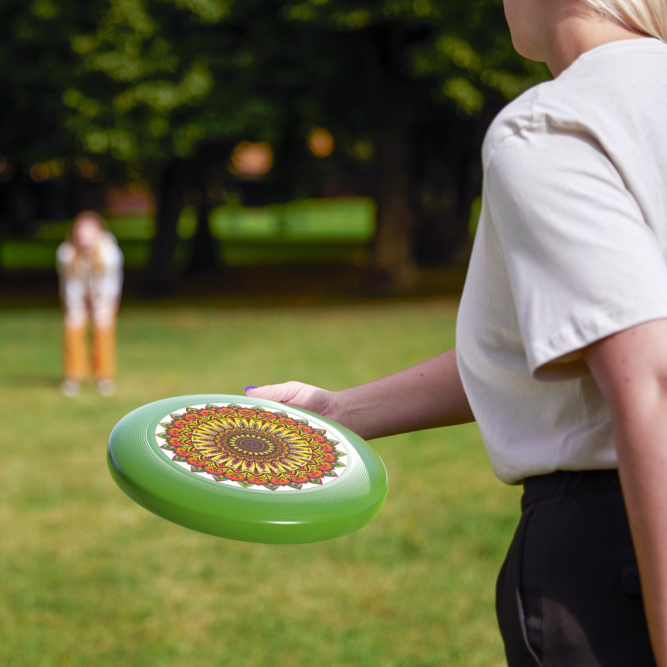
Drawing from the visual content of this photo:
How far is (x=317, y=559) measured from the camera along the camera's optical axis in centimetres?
494

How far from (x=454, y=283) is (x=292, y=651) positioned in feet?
59.8

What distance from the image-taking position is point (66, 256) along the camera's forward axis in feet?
30.7

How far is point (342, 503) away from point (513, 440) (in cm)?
34

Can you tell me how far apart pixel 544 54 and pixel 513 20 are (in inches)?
2.8

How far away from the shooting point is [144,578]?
4.70m

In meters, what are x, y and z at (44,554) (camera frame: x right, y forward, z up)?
(-1.71, 5.00, -1.31)

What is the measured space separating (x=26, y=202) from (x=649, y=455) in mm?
59570

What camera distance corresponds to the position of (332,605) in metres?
4.36

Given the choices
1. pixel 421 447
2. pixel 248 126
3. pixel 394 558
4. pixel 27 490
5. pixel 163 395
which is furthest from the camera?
pixel 248 126

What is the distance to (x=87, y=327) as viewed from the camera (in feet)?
50.8

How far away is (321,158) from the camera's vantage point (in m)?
23.2

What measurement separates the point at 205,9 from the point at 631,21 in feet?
50.2

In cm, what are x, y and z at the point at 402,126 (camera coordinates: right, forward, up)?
(150, 1847, 453)

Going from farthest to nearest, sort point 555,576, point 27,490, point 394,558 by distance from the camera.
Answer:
point 27,490
point 394,558
point 555,576

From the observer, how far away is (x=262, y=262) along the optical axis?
31.0 meters

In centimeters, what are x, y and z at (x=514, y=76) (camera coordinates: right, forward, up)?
(321, 1500, 457)

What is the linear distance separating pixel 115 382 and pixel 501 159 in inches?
380

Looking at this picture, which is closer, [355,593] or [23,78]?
[355,593]

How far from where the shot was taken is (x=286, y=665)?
3807mm

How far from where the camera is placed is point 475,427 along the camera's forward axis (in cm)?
833

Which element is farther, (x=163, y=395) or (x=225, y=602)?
(x=163, y=395)

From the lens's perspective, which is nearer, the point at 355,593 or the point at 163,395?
the point at 355,593
